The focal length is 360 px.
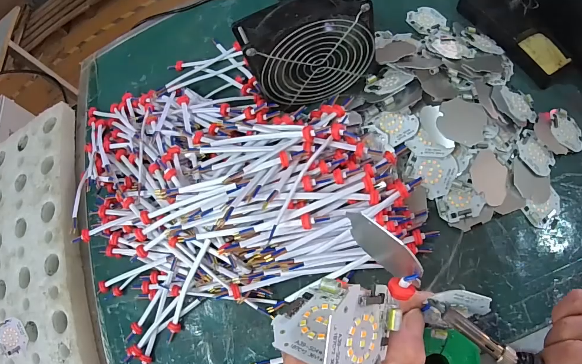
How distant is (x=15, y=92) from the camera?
183.8 centimetres

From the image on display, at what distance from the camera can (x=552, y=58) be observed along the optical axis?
13.16 inches

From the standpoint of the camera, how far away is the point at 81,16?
6.038 ft

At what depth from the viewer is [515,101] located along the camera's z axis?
328mm

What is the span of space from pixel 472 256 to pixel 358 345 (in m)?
0.21

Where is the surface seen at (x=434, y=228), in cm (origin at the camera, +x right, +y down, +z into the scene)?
(13.3, 4.0, 31.6)

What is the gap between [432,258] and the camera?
0.31 meters

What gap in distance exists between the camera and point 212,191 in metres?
0.32

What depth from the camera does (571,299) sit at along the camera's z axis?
0.15 m

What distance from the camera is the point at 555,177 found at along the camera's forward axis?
30.6cm

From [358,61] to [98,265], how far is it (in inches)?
14.58

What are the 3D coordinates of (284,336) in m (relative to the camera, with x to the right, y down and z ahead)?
(-0.003, 0.072, 0.159)

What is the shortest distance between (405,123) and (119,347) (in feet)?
1.25

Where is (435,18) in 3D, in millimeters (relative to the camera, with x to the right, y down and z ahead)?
(179, -215, 403)

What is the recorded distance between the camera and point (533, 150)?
0.31 metres
